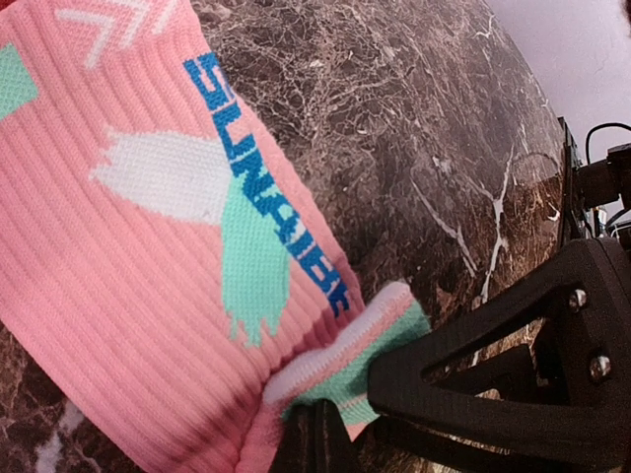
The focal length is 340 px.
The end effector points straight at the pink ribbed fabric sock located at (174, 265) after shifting 37 millimeters to the left and 43 millimeters up.
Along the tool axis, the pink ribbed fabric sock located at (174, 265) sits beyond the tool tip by 12 millimeters.
